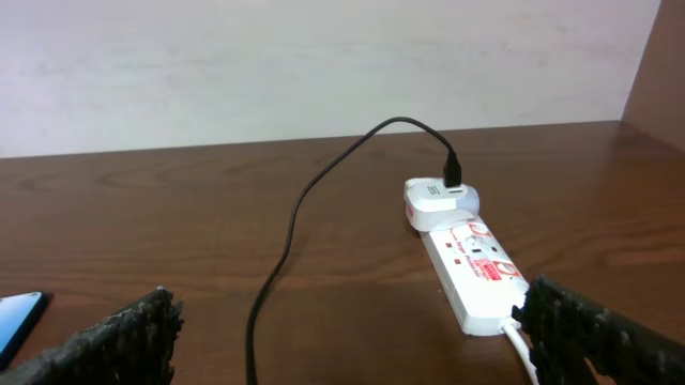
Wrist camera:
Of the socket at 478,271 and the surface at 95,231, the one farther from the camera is the surface at 95,231.
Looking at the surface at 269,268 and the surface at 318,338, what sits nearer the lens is the surface at 318,338.
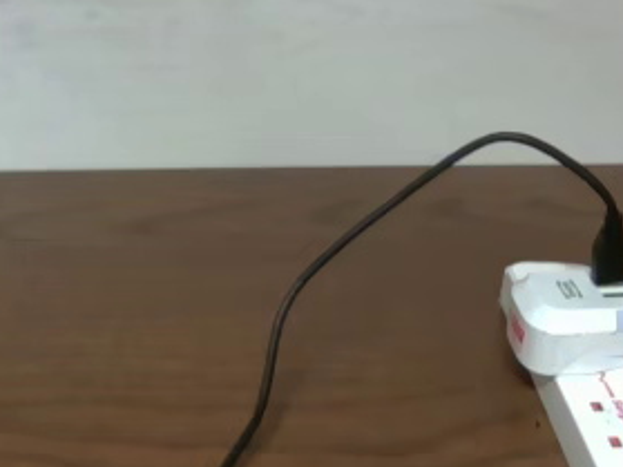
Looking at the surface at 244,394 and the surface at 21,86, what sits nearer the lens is the surface at 244,394.
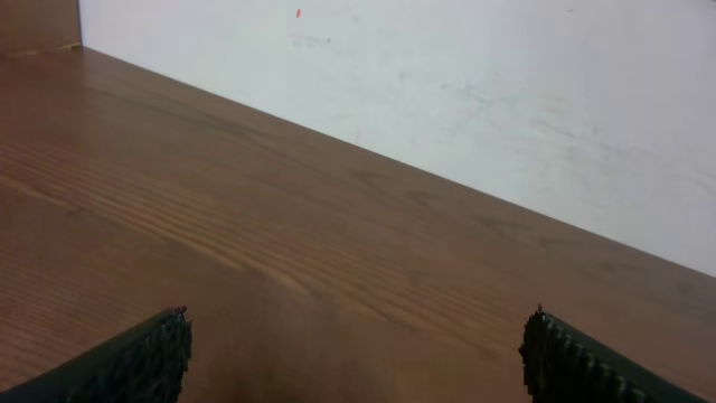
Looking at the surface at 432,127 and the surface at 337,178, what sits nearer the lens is the surface at 337,178.
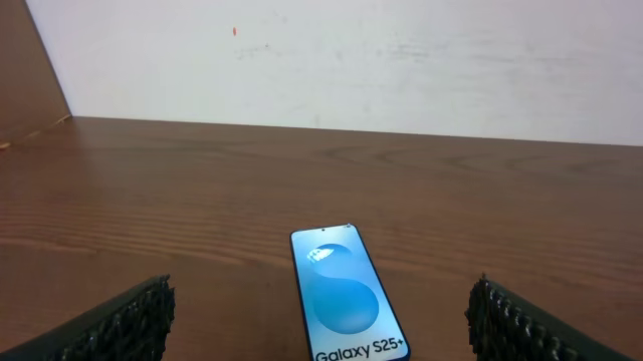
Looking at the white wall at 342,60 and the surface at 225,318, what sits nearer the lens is the surface at 225,318.
